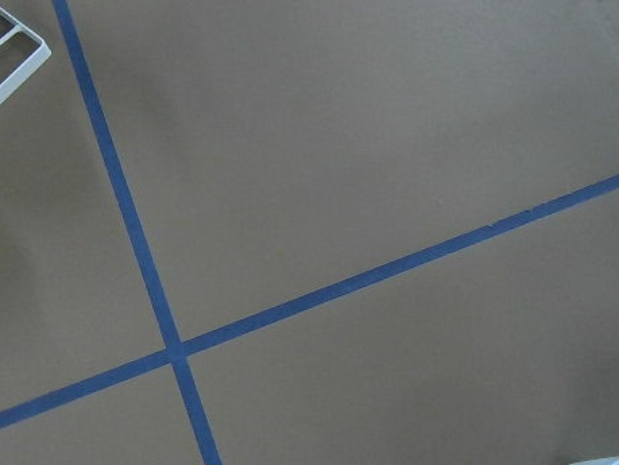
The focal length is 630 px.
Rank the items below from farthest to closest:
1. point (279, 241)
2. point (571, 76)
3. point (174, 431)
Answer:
1. point (571, 76)
2. point (279, 241)
3. point (174, 431)

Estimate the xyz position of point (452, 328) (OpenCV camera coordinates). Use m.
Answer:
(0.098, 0.066, 0.424)

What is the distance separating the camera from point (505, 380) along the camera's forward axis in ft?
1.362

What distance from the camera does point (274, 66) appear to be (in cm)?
47.3

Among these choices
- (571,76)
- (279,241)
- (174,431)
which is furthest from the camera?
(571,76)

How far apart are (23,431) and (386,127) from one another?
31.4 cm

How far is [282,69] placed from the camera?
472 mm

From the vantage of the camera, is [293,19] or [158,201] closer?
[158,201]

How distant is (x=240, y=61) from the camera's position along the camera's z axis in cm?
47.3

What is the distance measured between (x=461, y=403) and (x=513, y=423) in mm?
36

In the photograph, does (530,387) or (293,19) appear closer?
(530,387)

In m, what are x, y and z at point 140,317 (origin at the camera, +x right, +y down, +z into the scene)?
(-0.110, 0.056, 0.420)

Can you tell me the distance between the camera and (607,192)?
17.91 inches

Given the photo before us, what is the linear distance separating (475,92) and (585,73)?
0.094 metres

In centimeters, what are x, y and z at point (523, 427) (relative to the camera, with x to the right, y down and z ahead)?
(14.2, 13.0, 40.7)

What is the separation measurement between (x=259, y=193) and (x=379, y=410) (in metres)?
0.169

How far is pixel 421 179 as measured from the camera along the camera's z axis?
452mm

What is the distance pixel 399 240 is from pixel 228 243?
119 mm

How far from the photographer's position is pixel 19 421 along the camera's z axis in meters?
0.401

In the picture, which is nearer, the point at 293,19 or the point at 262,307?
the point at 262,307

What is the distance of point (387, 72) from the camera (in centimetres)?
47.5

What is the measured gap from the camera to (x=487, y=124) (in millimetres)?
466

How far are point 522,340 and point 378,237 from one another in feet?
0.400
